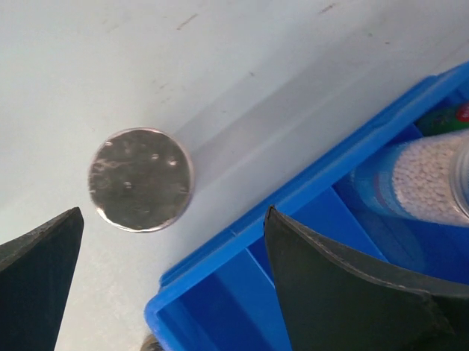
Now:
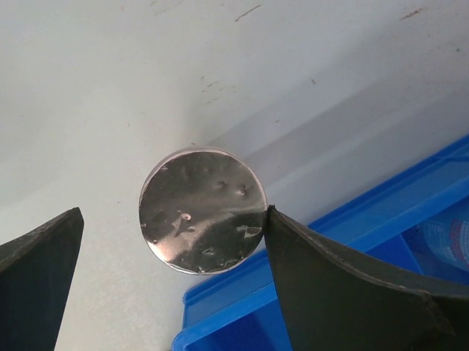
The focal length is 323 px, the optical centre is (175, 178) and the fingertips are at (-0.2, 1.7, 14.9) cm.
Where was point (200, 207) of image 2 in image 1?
[139, 176]
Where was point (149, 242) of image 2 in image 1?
[97, 207]
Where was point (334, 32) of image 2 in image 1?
[264, 30]
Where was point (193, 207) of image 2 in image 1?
[132, 176]
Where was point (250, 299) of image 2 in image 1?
[209, 260]
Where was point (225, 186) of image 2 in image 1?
[159, 159]
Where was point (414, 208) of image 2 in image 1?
[337, 164]
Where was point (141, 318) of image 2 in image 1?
[123, 306]
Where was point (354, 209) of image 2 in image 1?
[301, 179]
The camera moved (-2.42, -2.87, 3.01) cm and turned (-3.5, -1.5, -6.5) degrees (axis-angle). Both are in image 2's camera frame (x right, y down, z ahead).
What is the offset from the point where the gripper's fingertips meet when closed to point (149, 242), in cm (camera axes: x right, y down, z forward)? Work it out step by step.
Same point in image 1: (97, 207)
Lens distortion: small
Corrected for the turn = (97, 207) rotated by (3.5, 1.5, 6.5) degrees = (104, 179)
Disparity in y = 179 − 242 = -63 px
Pixels from centre = 179 − 178 = 1 px
Depth = (focal length × move down − pixels from centre × move ahead) / disparity = (323 × (-2.87) − 1 × 3.01) / (-63) = (-927.01 − 3.01) / (-63) = -930.02 / (-63) = 14.8 cm
Right of the camera = (x − centre x) × depth / focal length = (149 − 175) × 14.8 / 323 = -1.2 cm
Down from the camera = (y − centre y) × depth / focal length = (242 − 178) × 14.8 / 323 = 2.9 cm
Offset = (right, down, depth) − fingertips = (-1.2, 2.9, 14.8) − (-0.2, 1.7, 14.9) = (-1.0, 1.2, -0.1) cm
Would closing now pinch that exact spot? yes
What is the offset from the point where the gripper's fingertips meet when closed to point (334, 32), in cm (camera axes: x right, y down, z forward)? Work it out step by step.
Same point in image 1: (264, 30)
Lens distortion: small
Corrected for the turn = (264, 30) rotated by (3.5, 1.5, 6.5) degrees = (294, 16)
Disparity in x = 294 − 334 = -40 px
Pixels from centre = 294 − 175 = 119 px
Depth = (focal length × move right − pixels from centre × move ahead) / disparity = (323 × (-2.42) − 119 × 3.01) / (-40) = (-781.66 − 358.19) / (-40) = -1139.85 / (-40) = 28.5 cm
Right of the camera ≈ 14.2 cm
Down from the camera ≈ -13.1 cm
Offset = (right, down, depth) − fingertips = (14.2, -13.1, 28.5) − (-0.2, 1.7, 14.9) = (14.4, -14.8, 13.6) cm
Would closing now pinch that exact spot? no
